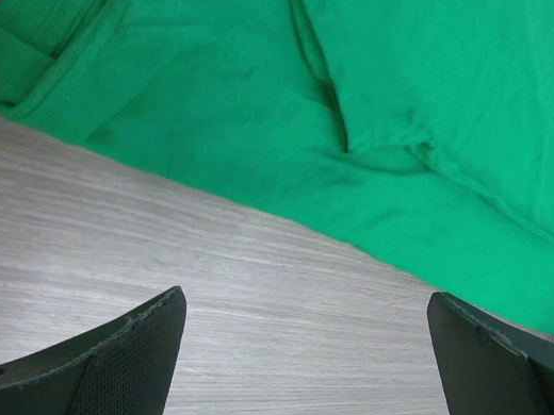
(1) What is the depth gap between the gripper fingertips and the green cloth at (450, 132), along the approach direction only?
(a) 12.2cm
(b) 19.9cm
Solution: (b) 19.9cm
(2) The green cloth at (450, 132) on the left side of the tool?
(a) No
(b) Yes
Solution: (a) No
